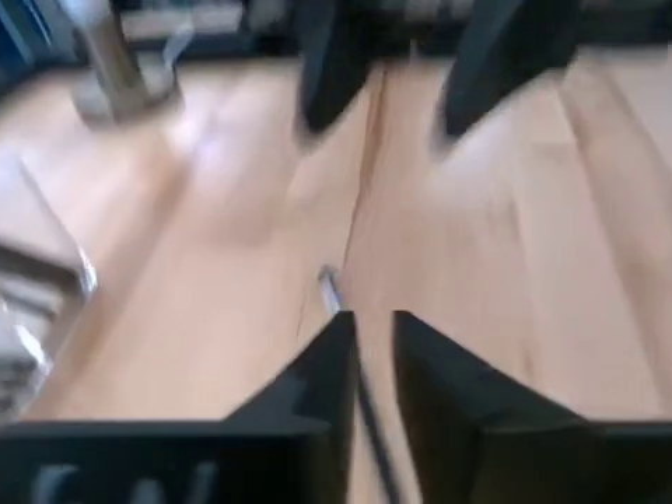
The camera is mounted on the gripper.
[INFO] 3D dist the point at column 562, row 88 to the brush at column 329, row 289: 0.257 m
[INFO] the brush at column 329, row 289 depth estimate: 0.229 m
[INFO] the point at column 213, row 255 distance from the point at column 325, row 389: 0.204 m
[INFO] depth reading for the point at column 450, row 214: 0.258 m
